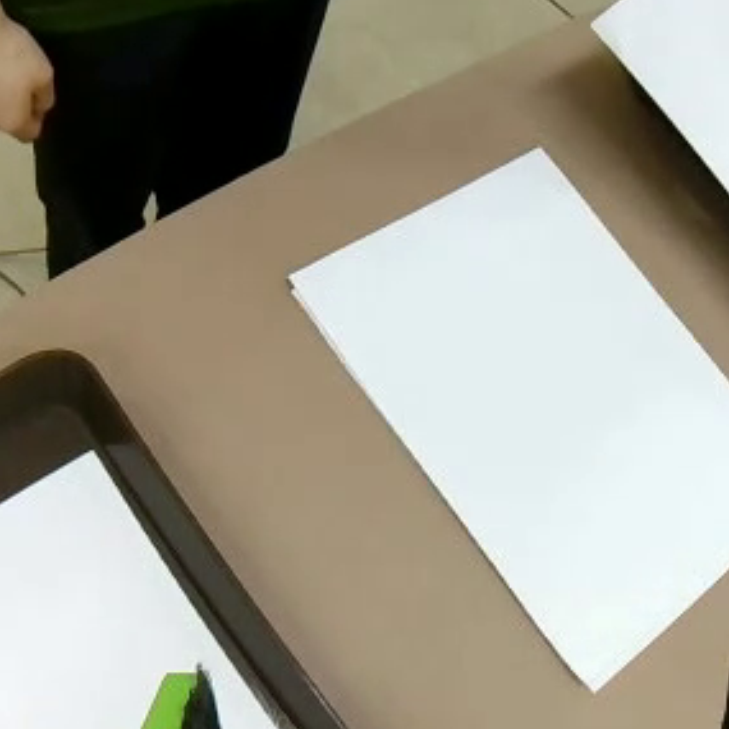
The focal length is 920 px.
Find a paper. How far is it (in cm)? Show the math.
Position in the image: (561, 407)
Endpoints: (415, 213), (701, 594)
Apparent size = sqrt((701 - 415)^2 + (594 - 213)^2) = 476 px
Physical size ≈ 30.0 cm
Distance = focal length * physical size / apparent size = 920 * 30.0 / 476 = 58.0 cm
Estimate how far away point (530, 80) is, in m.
0.655
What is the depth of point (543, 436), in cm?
55.4
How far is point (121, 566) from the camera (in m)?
0.468
